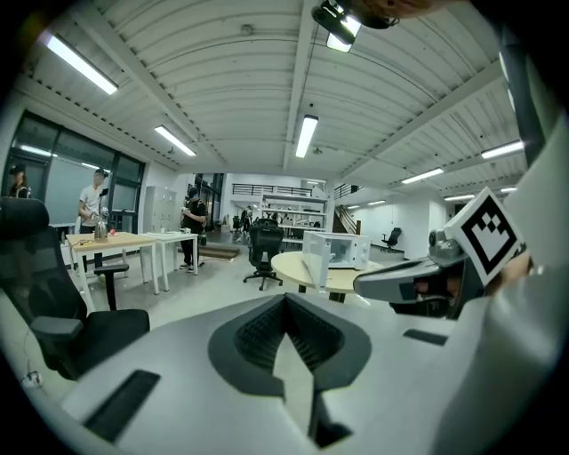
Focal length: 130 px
Prompt: If I'm looking through this camera, how far away is the microwave at x=346, y=249?
Response: 1.01 m

Prompt: How far off is point x=172, y=156 from whoever took this picture?
Response: 3.26 m

Prompt: For point x=202, y=265 and point x=395, y=236, which is farther from the camera?
Response: point x=395, y=236

Prompt: How far is the microwave at x=346, y=249 located from point x=178, y=283?
Response: 2.47 m

Prompt: Depth to point x=188, y=128, please.
Response: 1.91 m

Prompt: I'm trying to figure out if point x=375, y=156 or point x=377, y=189 is closer to the camera. Which?
Response: point x=375, y=156

Prompt: What's the camera's distance to point x=178, y=283?
Response: 1.79 m

